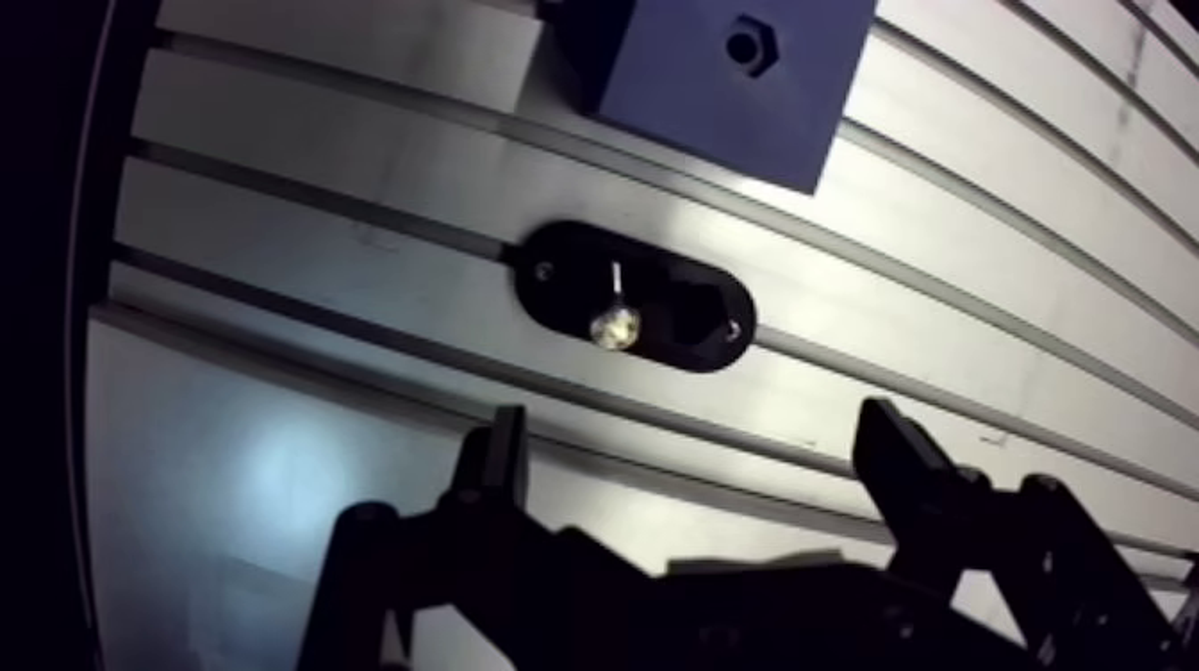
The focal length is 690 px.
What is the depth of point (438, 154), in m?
0.27
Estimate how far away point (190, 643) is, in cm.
32.0
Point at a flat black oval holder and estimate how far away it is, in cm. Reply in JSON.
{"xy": [687, 295], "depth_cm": 27.6}
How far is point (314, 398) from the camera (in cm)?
27.9
